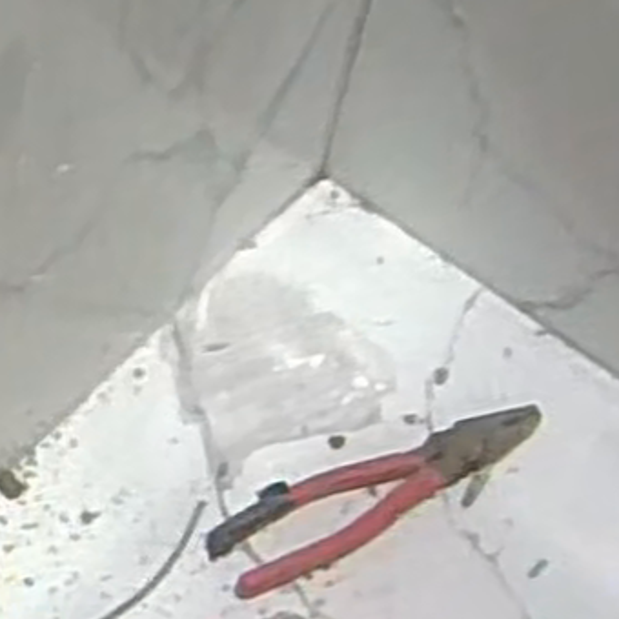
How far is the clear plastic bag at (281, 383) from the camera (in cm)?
79.7
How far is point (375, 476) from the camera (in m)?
0.750
